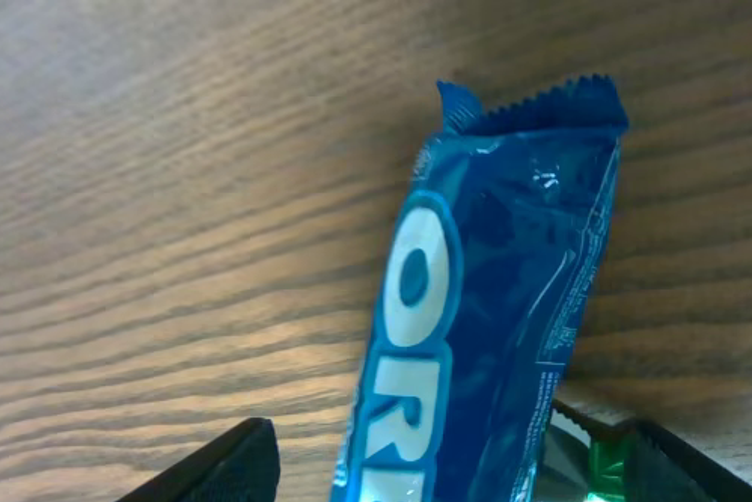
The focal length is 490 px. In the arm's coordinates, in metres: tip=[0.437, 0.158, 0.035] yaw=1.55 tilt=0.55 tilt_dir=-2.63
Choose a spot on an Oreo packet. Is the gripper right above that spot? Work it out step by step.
Oreo packet: at (487, 302)
Where the gripper would land: (447, 439)
Error right in the image ~ 0.007 m
Error up in the image ~ 0.027 m
Image right, in the arm's axes = (cos(yaw), sin(yaw)) = (cos(1.55), sin(1.55)) = (0.021, 1.000)
Image up, in the arm's axes = (-sin(yaw), cos(yaw)) = (-1.000, 0.021)
Move = error right * image right + error up * image up = 0.007 * (0.021, 1.000) + 0.027 * (-1.000, 0.021) = (-0.027, 0.008) m
Target = tip + move = (0.437, 0.158) + (-0.027, 0.008) = (0.410, 0.166) m
Distance to move = sqrt((-0.027)**2 + 0.008**2) = 0.028 m
Lined up (within 0.02 m)? 0.028 >= 0.02, so no
